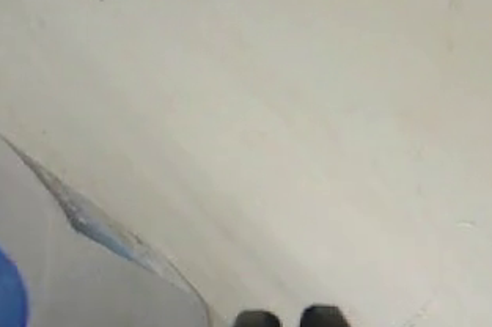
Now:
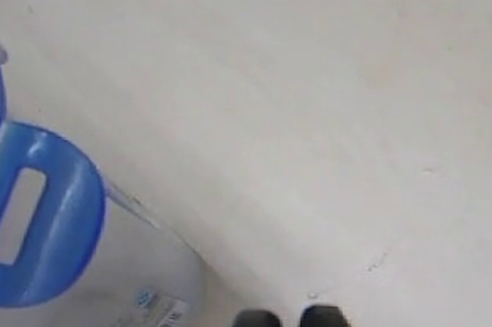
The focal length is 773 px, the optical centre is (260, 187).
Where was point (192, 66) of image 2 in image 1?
[212, 91]
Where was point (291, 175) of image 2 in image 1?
[315, 217]
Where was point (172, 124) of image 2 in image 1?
[186, 154]
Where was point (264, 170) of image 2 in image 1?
[285, 210]
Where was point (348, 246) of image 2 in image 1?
[375, 301]
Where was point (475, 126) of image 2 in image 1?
out of view
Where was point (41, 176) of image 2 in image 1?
moved
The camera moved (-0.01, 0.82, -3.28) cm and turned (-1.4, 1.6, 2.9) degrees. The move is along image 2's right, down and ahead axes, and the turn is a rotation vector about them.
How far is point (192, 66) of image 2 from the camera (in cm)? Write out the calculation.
Same point in image 1: (212, 91)
Lens distortion: small
Corrected for the turn = (212, 91) rotated by (1.4, -1.6, -2.9) degrees = (185, 75)
Disparity in y = 75 - 66 = 9 px, too small to triangulate
Depth by eye ≈ 34.8 cm
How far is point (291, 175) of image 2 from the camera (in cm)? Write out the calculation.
Same point in image 1: (315, 217)
Lens distortion: small
Corrected for the turn = (315, 217) rotated by (1.4, -1.6, -2.9) degrees = (294, 196)
Disparity in y = 196 - 175 = 21 px
Pixels from centre = 196 - 187 = 9 px
Depth = (focal length × move down - pixels from centre × move ahead) / disparity = (773 × 0.82 - 9 × (-3.28)) / 21 = (633.86 - (-29.52)) / 21 = 663.38 / 21 = 31.6 cm
